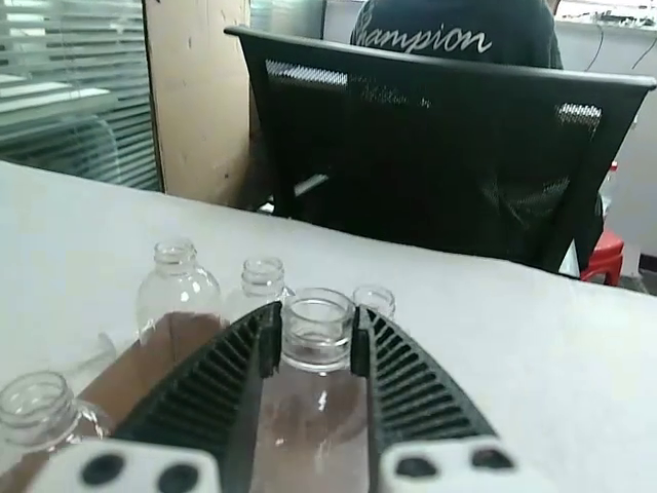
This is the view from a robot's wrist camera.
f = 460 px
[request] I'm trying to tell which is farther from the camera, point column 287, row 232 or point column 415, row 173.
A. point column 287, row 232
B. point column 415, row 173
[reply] B
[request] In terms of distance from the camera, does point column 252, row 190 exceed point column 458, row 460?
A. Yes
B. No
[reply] A
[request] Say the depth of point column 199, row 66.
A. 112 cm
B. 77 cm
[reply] A
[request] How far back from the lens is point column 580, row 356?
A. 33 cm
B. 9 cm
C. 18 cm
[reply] A
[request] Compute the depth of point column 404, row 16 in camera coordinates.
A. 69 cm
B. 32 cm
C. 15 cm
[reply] A
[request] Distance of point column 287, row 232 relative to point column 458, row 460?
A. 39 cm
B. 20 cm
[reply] A
